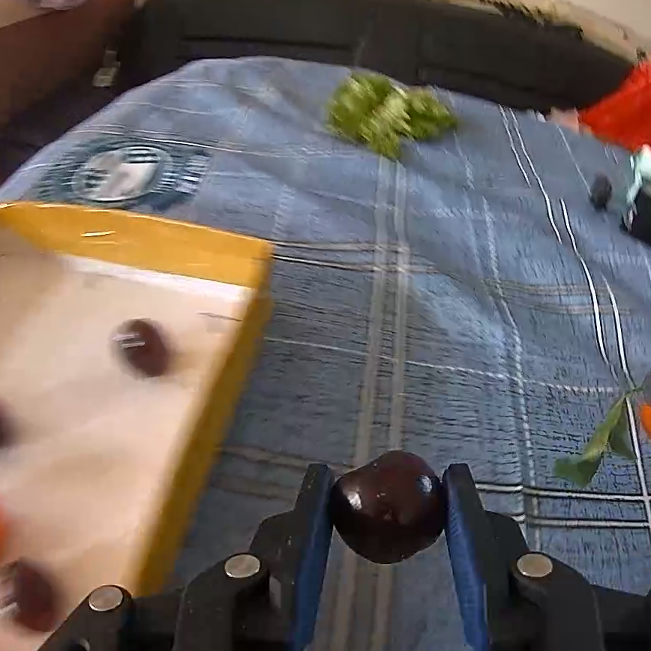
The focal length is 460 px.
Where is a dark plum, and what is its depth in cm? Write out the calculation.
Position in the image: (389, 517)
Edge pixels: (339, 535), (440, 483)
Size in pixels = sqrt((440 - 339)^2 + (535 - 483)^2) = 114 px
True size ≈ 2.8 cm
Depth = focal length * true size / size in pixels = 460 * 2.8 / 114 = 11.3 cm
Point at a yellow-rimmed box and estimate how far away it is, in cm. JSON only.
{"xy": [241, 370], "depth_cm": 20.3}
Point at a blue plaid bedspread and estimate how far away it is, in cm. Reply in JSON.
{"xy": [451, 318], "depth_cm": 27.0}
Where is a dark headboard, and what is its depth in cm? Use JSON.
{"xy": [361, 25], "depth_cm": 115.0}
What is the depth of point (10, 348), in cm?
19.0
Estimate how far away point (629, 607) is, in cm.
6.6
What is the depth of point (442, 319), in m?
0.270
